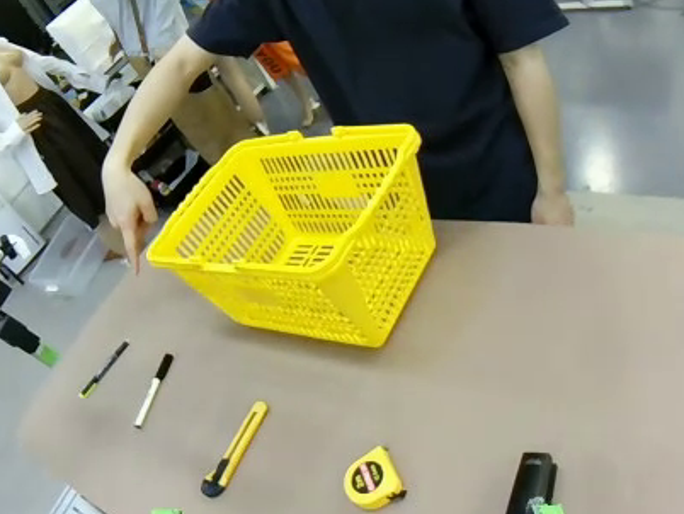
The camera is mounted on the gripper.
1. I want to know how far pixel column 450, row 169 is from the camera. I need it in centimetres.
98.8 centimetres.
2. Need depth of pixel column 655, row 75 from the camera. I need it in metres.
2.448 metres.
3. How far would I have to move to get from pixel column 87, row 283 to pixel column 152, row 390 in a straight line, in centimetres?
262.0 centimetres.
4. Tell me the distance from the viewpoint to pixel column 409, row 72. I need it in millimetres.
896 millimetres.
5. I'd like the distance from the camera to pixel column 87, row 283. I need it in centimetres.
330.3 centimetres.
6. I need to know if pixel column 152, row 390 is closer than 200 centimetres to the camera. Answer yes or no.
Yes.
